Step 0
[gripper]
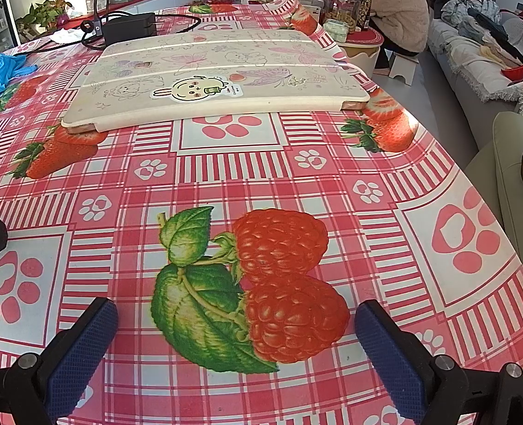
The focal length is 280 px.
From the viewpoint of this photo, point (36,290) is 10 centimetres away.
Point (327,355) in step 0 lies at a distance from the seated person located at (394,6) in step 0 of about 185 centimetres.
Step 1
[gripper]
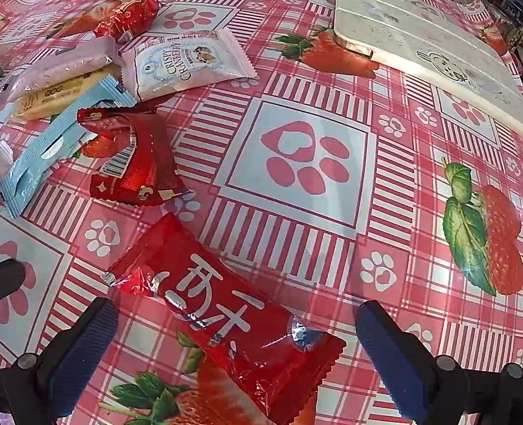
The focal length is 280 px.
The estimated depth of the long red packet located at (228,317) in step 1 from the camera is 9 centimetres.
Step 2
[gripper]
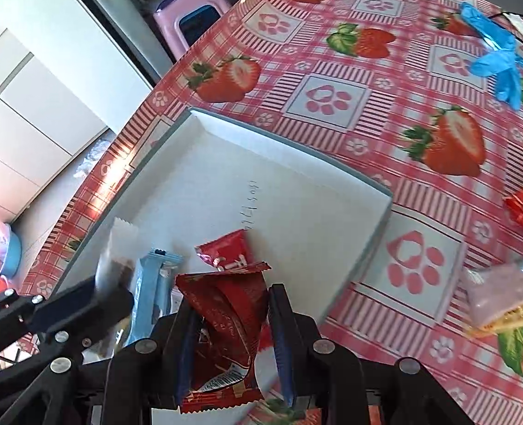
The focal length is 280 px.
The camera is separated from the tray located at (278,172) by 24 centimetres.
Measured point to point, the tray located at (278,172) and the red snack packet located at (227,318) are 16 centimetres apart.
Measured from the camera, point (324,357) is 7 centimetres away.
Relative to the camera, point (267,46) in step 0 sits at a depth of 26 centimetres.
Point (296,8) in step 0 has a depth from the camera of 35 centimetres.
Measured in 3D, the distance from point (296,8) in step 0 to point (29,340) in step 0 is 48 centimetres.
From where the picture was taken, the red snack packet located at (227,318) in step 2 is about 10 centimetres away.
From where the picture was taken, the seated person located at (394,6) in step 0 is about 121 centimetres away.
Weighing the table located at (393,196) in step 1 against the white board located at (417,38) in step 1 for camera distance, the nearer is the table.
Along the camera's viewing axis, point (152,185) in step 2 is 27 centimetres out.
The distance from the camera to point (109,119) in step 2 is 108 centimetres.
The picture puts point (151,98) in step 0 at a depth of 18 centimetres.
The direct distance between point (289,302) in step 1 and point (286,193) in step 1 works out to 5 centimetres.
